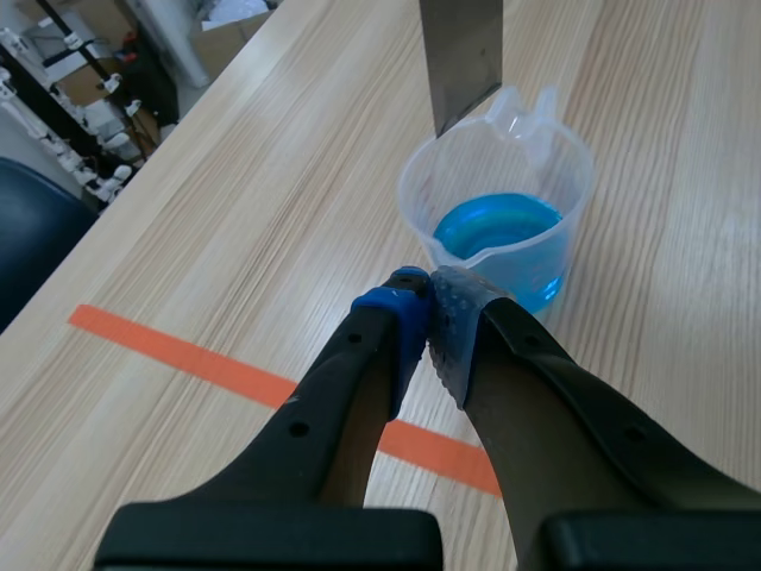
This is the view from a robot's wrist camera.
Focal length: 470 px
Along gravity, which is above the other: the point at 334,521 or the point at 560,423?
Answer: The point at 334,521
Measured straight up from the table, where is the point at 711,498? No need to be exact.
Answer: 0.19 metres
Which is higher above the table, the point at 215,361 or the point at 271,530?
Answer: The point at 271,530
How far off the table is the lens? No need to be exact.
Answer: 0.25 metres
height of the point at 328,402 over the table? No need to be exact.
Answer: 0.19 metres
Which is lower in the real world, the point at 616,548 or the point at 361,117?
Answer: The point at 361,117
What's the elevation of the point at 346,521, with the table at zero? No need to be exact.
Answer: 0.21 metres
